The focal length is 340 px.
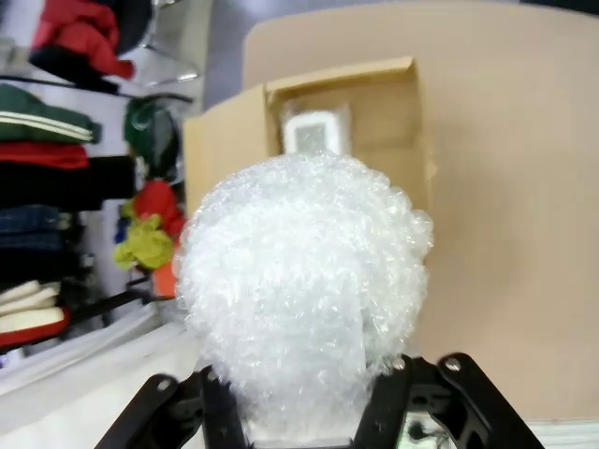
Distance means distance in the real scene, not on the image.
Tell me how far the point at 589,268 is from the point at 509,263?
0.407 feet

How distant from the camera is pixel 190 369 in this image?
5.394 ft

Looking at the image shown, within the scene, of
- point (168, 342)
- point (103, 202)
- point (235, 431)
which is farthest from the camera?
point (168, 342)

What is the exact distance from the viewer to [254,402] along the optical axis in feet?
0.314

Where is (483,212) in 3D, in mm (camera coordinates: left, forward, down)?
(-231, 392, -22)

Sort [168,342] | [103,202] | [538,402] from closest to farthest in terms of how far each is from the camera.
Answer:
[538,402] < [103,202] < [168,342]

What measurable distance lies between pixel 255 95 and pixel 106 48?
1.457m

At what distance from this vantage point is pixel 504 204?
1.244 ft

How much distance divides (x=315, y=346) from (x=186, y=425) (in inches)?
2.18

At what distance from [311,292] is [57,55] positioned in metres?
1.809

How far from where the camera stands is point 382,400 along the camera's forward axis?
3.31 inches

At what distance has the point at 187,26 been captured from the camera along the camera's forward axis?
5.306 feet

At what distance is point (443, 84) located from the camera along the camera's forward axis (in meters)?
0.388

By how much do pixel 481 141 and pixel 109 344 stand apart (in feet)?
5.774

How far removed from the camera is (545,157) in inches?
13.65

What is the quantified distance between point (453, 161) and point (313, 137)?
18.2cm

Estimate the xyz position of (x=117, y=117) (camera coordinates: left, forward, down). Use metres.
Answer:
(1.143, 1.816, -0.700)

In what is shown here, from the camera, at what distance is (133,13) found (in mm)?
1254

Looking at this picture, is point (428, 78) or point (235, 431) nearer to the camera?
point (235, 431)

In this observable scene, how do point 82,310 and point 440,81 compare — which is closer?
point 440,81

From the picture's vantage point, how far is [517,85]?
34.7 centimetres

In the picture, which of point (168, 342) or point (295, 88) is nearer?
point (295, 88)

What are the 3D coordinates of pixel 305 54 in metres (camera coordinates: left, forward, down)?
(-0.005, 0.458, -0.259)
